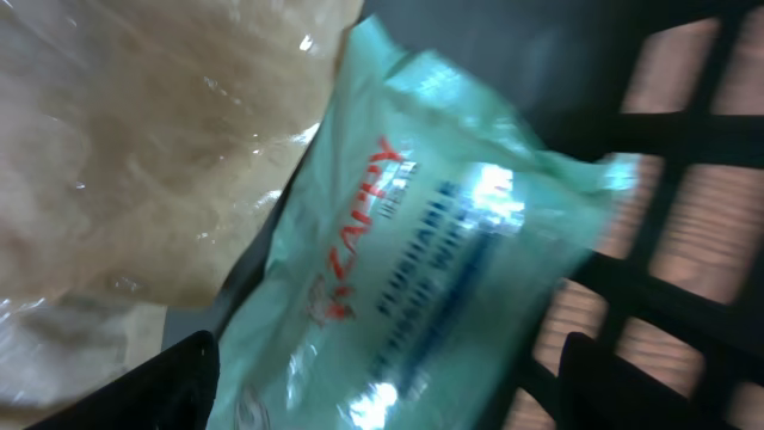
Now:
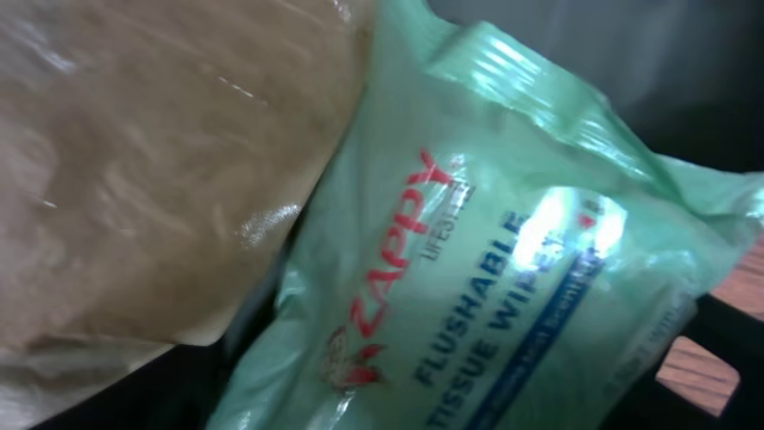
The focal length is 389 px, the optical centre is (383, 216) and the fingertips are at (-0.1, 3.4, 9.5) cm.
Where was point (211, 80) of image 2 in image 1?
[214, 92]
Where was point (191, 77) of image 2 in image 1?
[197, 89]
